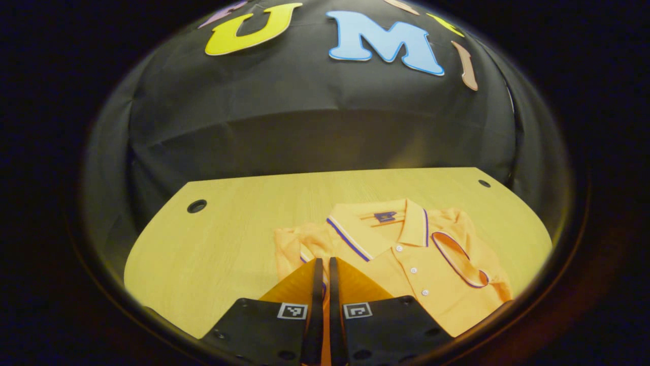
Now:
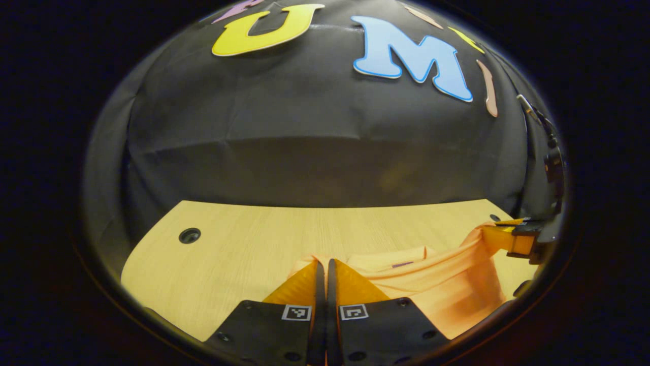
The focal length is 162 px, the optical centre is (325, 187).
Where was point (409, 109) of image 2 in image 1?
[381, 83]
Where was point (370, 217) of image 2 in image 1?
[356, 177]
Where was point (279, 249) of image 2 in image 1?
[275, 203]
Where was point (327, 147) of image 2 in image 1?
[312, 120]
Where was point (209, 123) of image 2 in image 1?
[211, 110]
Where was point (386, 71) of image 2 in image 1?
[357, 56]
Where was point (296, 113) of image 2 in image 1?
[284, 94]
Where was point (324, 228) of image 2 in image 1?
[315, 186]
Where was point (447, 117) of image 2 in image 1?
[419, 89]
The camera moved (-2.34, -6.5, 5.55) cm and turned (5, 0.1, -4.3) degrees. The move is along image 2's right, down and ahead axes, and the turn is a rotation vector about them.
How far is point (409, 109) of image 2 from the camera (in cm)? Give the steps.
Match in image 1: (381, 83)
Lens distortion: too large to triangulate
Depth by eye ≈ 29.9 cm
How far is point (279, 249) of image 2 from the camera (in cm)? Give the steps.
Match in image 1: (275, 203)
Lens distortion: too large to triangulate
Depth by eye ≈ 25.1 cm
